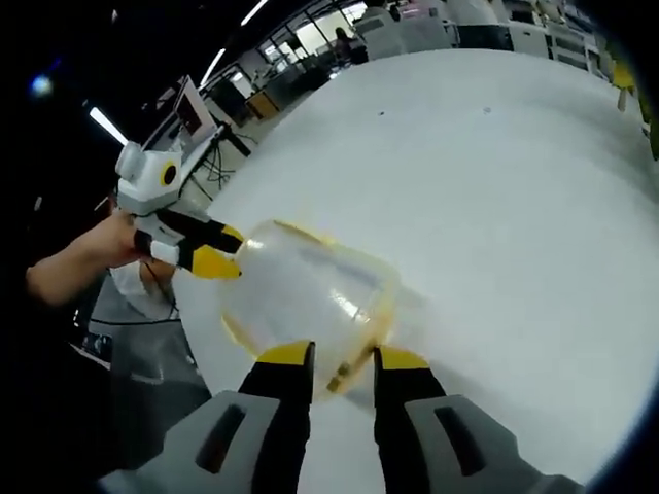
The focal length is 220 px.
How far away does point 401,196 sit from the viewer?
0.828ft

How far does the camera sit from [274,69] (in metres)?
3.683

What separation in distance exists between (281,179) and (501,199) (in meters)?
0.395

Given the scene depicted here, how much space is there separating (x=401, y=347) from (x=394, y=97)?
0.500 meters

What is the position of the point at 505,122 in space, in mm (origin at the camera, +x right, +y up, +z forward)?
(259, 197, 219)

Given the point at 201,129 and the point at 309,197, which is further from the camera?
the point at 201,129

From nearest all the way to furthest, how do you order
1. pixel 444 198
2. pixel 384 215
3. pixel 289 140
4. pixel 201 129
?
pixel 444 198
pixel 384 215
pixel 289 140
pixel 201 129

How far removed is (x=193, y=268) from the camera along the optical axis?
0.559 ft

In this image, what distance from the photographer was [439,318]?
16.6 centimetres

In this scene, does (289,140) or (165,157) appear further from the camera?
(289,140)

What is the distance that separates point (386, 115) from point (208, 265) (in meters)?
0.405

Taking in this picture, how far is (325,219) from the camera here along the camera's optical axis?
0.296m

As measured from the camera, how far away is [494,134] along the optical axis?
0.726 feet

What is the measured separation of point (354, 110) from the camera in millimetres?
452

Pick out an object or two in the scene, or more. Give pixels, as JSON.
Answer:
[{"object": "container", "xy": [309, 288]}]

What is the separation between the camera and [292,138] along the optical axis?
0.541 m

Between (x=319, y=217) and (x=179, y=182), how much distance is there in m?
0.196

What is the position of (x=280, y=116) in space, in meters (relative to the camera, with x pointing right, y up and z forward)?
(-1.120, 2.622, 3.623)
